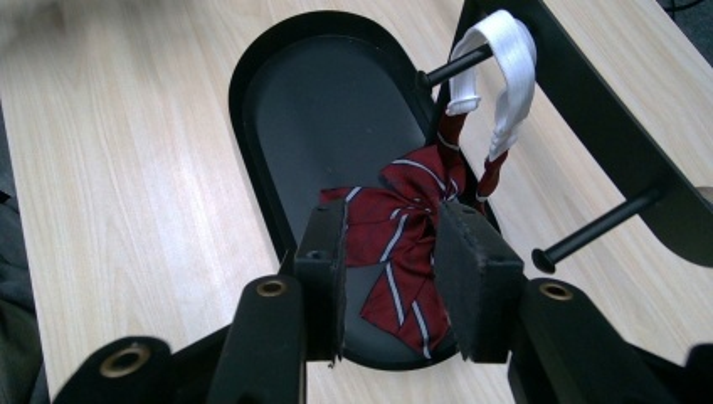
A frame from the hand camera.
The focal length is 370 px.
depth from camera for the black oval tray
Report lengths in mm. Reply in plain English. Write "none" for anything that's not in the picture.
I'd estimate 324 mm.
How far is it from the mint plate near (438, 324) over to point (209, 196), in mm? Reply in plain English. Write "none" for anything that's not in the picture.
none
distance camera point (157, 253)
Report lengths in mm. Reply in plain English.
That's 296 mm.
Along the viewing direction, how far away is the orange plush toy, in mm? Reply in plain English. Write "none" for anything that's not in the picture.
none
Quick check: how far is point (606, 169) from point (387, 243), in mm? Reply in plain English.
Approximately 179 mm.
